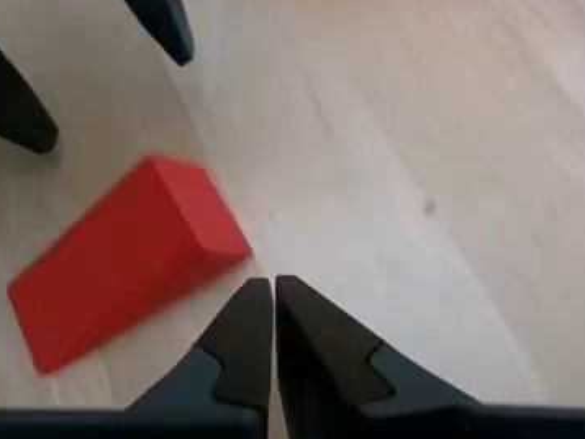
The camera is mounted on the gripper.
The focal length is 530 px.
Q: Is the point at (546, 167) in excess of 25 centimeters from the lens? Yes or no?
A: No.
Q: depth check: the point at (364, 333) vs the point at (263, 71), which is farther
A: The point at (263, 71).
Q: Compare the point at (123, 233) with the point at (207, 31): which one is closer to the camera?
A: The point at (123, 233).
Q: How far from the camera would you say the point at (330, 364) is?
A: 6.9 centimeters.
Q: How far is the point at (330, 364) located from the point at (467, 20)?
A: 12.9 centimeters.
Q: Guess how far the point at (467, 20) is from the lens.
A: 16.2 centimeters.
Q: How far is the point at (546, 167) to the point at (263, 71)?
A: 8.2 centimeters.
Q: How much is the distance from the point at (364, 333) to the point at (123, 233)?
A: 7.2 centimeters.
